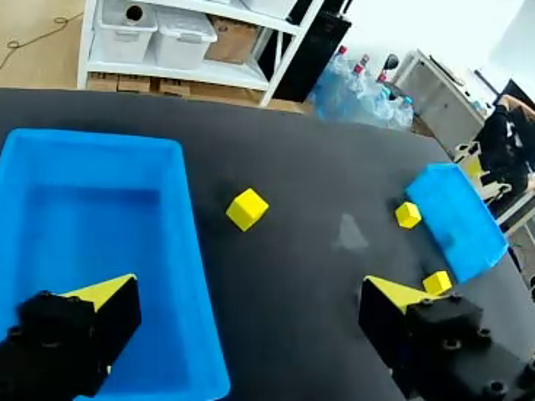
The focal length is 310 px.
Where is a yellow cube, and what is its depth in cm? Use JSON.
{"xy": [250, 206], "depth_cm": 33.0}
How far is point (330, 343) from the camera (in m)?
0.28
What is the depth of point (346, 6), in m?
1.70
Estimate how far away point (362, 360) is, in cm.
27.8
